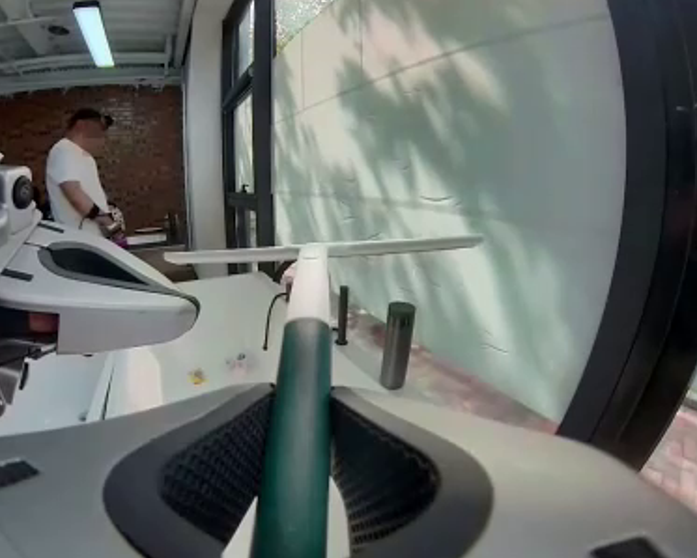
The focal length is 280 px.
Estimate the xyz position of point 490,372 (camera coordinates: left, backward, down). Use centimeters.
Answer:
(-35.4, -67.2, 23.5)

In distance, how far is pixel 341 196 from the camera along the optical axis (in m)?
1.051

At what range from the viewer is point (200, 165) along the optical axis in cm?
218.3

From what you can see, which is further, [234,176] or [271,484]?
[234,176]

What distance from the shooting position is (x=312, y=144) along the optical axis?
113.6 centimetres

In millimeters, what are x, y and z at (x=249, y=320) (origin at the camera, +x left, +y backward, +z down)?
(535, -1483, 233)

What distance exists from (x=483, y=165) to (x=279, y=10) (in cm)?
152.4

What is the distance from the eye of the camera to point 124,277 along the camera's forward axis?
140 mm

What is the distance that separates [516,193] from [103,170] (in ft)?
13.691

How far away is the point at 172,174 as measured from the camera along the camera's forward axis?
312.0cm

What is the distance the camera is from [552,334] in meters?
0.537

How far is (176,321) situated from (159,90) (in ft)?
13.718

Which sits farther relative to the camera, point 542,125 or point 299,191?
point 299,191

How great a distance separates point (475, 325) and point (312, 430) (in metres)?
0.682

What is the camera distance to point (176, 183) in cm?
318.5

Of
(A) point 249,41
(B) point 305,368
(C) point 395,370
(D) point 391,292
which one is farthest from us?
(A) point 249,41

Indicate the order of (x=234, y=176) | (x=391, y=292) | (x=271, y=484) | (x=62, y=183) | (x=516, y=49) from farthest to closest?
(x=234, y=176) → (x=62, y=183) → (x=391, y=292) → (x=516, y=49) → (x=271, y=484)

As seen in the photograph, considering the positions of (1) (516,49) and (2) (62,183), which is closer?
(1) (516,49)

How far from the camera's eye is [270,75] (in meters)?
1.353

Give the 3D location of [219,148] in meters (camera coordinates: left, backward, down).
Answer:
(1.153, -2.212, -1.176)

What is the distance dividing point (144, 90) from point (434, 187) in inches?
156.27

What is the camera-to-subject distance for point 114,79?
2210 mm

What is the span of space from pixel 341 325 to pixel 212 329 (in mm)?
889
